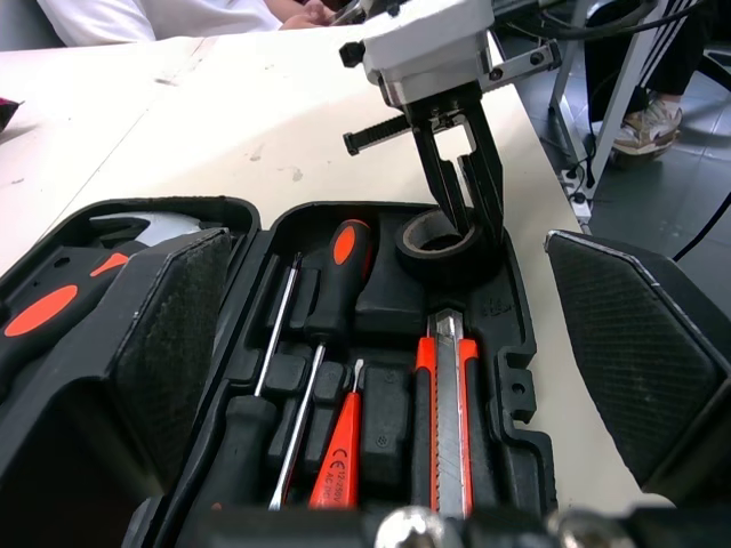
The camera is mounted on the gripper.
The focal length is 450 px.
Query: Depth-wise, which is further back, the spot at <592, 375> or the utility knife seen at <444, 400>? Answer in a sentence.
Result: Between the spot at <592, 375> and the utility knife seen at <444, 400>, the greater distance from the camera belongs to the utility knife seen at <444, 400>.
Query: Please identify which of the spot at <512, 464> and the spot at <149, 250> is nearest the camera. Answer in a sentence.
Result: For the spot at <512, 464> versus the spot at <149, 250>, closer to the camera is the spot at <149, 250>.
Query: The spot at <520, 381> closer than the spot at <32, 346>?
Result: Yes
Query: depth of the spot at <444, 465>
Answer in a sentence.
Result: The camera sees the spot at <444, 465> at a depth of 0.175 meters.
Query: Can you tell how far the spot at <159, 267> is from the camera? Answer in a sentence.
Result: Along the camera's viewing axis, the spot at <159, 267> is 0.071 meters out.
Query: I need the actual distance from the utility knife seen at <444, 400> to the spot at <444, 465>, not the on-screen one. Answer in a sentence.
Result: The straight-line distance between the utility knife seen at <444, 400> and the spot at <444, 465> is 0.028 meters.
